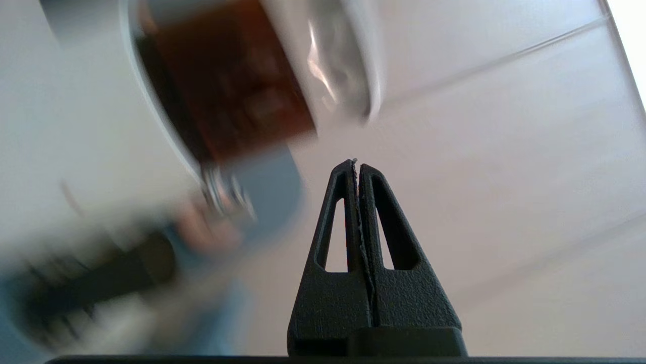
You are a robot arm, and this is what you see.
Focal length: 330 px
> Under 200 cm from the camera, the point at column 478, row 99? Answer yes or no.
Yes.
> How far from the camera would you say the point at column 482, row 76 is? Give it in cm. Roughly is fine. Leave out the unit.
118
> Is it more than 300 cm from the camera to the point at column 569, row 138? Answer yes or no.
No.
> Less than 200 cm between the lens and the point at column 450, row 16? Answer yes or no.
Yes.
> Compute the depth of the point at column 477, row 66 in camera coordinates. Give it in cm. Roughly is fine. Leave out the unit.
118
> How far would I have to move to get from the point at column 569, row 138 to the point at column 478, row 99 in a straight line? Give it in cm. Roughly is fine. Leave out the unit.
37
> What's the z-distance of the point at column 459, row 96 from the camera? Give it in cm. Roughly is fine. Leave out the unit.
118
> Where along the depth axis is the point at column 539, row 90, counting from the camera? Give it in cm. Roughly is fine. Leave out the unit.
120
